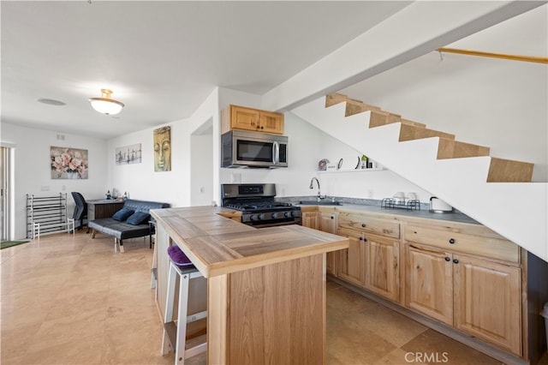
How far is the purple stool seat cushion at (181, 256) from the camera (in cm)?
154.4
